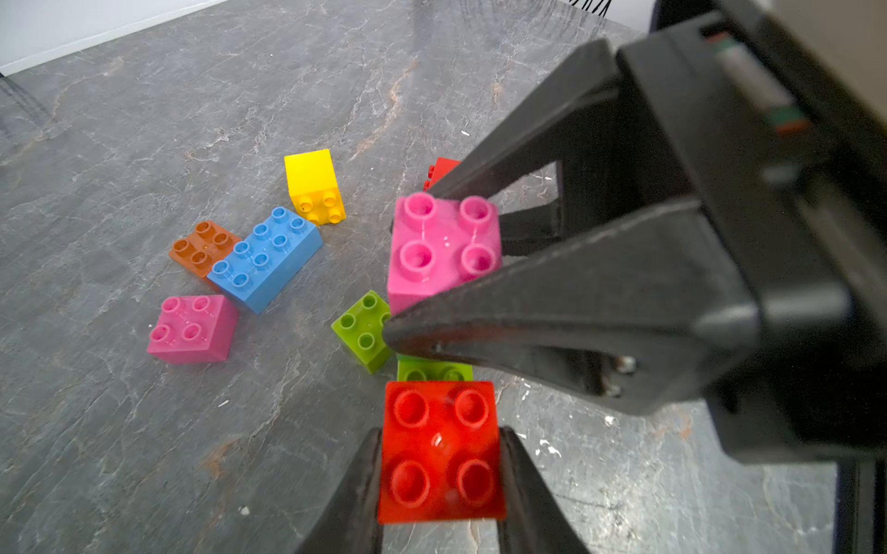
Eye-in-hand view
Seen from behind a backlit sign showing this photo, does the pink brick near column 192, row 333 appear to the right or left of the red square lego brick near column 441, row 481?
Right.
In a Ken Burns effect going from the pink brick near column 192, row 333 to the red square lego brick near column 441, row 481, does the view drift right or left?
Right.
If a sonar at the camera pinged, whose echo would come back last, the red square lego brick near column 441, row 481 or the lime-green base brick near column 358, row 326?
The lime-green base brick.
